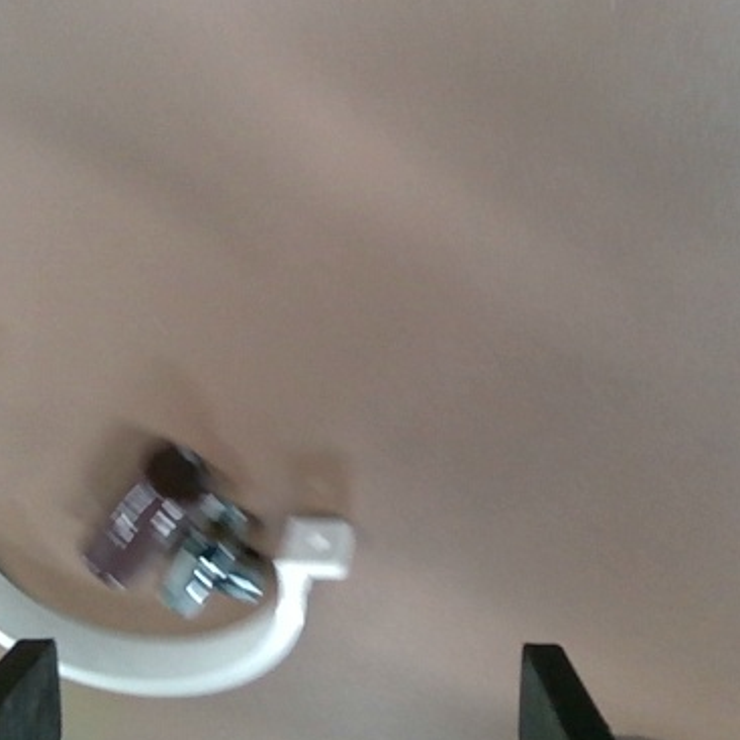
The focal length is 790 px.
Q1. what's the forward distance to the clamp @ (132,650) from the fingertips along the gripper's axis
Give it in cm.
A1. 20.8

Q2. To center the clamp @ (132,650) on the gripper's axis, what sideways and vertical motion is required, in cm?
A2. left by 9.0, down by 8.3

